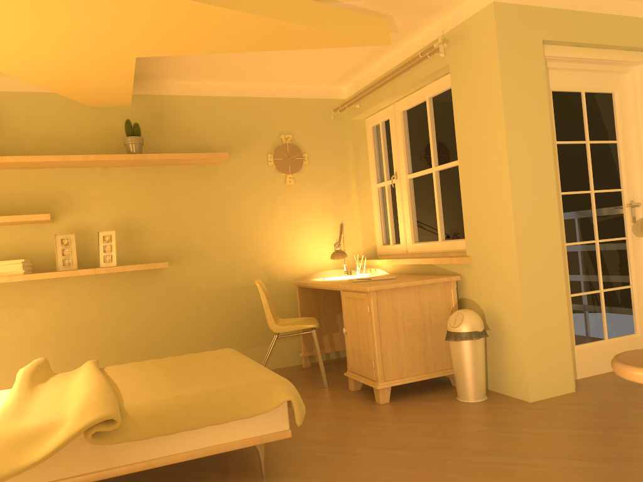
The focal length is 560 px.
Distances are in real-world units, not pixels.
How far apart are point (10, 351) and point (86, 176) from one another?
136 cm

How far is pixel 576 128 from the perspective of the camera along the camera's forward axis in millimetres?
3664

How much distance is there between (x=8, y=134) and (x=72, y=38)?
1543 mm

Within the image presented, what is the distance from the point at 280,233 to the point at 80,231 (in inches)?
61.6

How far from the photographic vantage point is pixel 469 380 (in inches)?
128

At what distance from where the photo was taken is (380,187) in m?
4.90

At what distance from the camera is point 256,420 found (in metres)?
2.37

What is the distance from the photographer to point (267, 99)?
475 cm

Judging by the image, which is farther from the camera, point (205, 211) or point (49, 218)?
point (205, 211)

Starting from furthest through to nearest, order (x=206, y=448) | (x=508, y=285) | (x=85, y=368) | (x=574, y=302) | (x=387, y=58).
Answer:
(x=387, y=58) > (x=574, y=302) > (x=508, y=285) > (x=85, y=368) > (x=206, y=448)

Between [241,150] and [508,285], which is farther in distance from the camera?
[241,150]

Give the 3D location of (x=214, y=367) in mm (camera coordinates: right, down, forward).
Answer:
(-542, 641, 2821)

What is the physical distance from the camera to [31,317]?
4.00 m

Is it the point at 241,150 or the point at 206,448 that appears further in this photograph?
the point at 241,150

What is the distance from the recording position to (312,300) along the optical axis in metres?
4.65

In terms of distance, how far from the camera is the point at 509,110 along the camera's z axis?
3.20 meters

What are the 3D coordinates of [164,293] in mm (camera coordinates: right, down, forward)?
(-1231, 410, 4358)

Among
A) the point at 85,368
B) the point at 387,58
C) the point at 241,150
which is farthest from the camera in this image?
the point at 241,150

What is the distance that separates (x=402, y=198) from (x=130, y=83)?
7.27 ft

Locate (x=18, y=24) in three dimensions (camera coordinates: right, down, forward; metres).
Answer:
(-1.43, -1.02, 2.62)

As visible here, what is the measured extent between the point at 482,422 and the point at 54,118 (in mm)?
3575

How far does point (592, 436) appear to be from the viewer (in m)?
2.58

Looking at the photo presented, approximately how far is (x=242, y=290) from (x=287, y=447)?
1.97m
